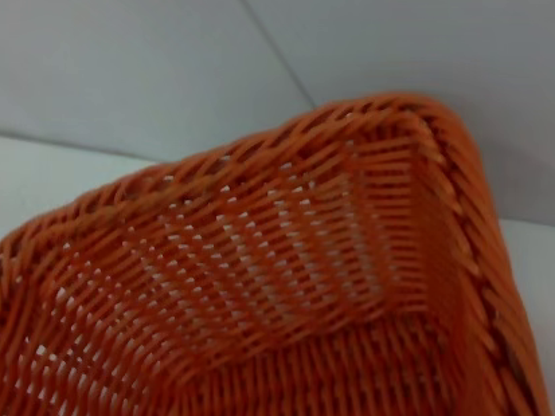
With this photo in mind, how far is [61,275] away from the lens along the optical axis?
0.340 metres

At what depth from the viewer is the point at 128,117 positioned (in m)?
0.426

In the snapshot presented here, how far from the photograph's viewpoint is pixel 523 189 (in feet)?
1.014

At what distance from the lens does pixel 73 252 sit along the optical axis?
337mm

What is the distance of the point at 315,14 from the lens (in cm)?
27.6

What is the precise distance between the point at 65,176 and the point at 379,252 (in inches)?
9.67

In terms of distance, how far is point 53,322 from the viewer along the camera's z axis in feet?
1.108

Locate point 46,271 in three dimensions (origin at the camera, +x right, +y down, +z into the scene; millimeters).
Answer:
(-94, 26, 338)

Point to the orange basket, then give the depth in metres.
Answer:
[284,340], 0.355 metres

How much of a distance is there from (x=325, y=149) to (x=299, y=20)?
46mm

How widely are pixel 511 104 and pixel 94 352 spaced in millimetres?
199

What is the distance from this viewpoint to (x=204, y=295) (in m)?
0.351

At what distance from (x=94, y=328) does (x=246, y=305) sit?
0.064 meters

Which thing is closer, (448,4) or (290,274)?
(448,4)

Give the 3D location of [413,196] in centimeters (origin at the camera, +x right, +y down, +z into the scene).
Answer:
(4.8, -0.4, 28.8)

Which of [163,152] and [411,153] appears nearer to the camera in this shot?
[411,153]

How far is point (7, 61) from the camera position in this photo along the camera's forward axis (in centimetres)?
43.9

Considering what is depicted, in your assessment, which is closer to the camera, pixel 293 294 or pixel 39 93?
pixel 293 294
